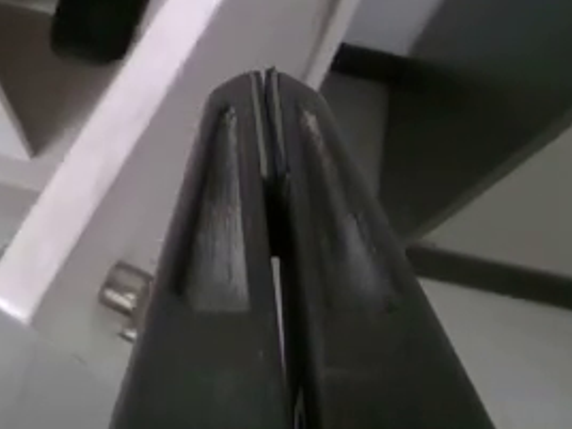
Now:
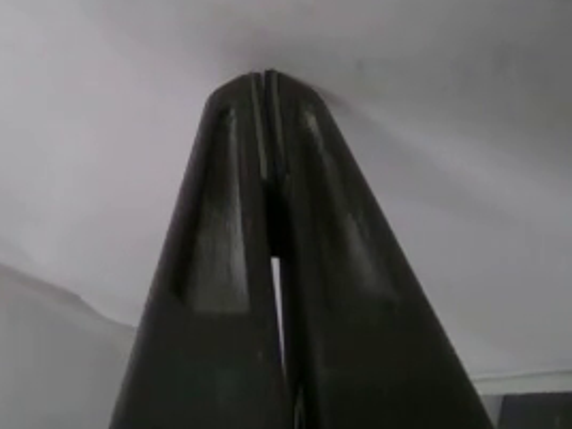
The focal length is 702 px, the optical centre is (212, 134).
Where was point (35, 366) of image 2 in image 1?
out of view
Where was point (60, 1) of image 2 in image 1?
out of view
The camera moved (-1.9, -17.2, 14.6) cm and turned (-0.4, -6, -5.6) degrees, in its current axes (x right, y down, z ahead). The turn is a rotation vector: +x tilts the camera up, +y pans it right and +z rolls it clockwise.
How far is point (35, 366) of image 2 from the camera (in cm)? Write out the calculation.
Same point in image 1: out of view, so can't triangulate
Estimated depth: about 89.6 cm
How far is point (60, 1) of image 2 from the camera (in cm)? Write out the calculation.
Same point in image 1: out of view, so can't triangulate
Estimated depth: about 14.7 cm
